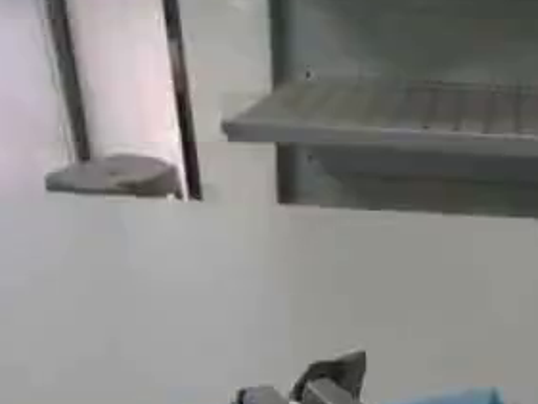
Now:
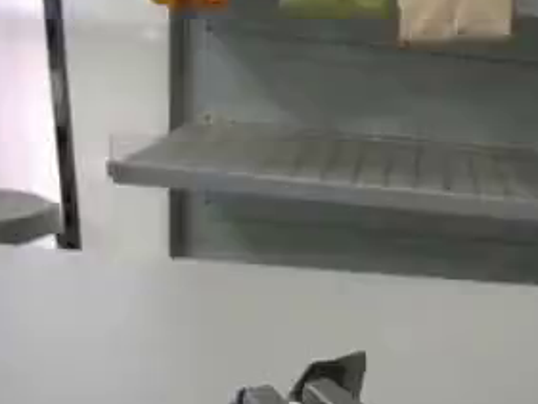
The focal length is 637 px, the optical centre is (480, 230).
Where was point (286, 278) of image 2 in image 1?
[407, 224]
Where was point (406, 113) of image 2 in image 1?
[504, 59]
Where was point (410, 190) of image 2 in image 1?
[514, 136]
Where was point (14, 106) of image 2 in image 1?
[132, 73]
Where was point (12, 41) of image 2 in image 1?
[126, 11]
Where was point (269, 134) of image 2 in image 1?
[368, 88]
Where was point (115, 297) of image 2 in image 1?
[249, 245]
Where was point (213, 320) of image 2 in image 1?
[343, 266]
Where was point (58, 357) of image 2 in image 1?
[205, 301]
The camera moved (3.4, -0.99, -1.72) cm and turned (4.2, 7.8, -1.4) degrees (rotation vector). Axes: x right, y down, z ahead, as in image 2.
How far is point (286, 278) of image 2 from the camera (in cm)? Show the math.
Same point in image 1: (407, 224)
Lens distortion: small
With the camera's turn undone = (407, 224) rotated by (-4.2, -7.8, 1.4) degrees = (317, 268)
Parallax in x = 317 - 286 = 31 px
Pixels from centre = 317 - 480 = -163 px
Depth = (focal length × move right - pixels from centre × move ahead) / parallax = (637 × 3.4 - (-163) × (-1.72)) / 31 = (2165.8 - 280.36) / 31 = 1885.44 / 31 = 60.8 cm
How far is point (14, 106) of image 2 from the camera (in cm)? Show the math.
Same point in image 1: (132, 73)
Lens distortion: too large to triangulate
Depth ≈ 162.5 cm
